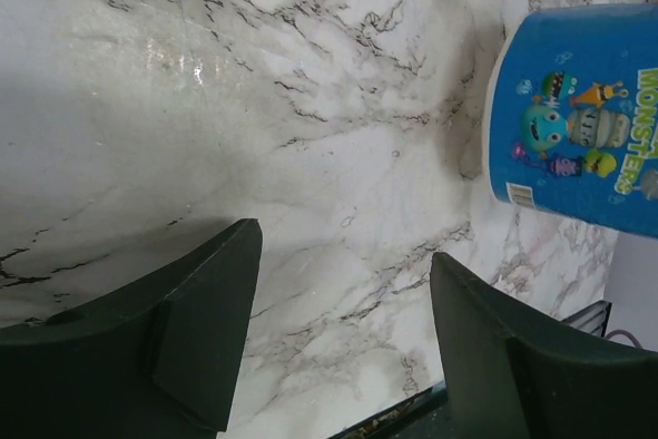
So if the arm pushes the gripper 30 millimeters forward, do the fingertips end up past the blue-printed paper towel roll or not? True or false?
False.
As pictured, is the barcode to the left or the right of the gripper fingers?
Right.
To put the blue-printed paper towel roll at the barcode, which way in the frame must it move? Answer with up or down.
Down.
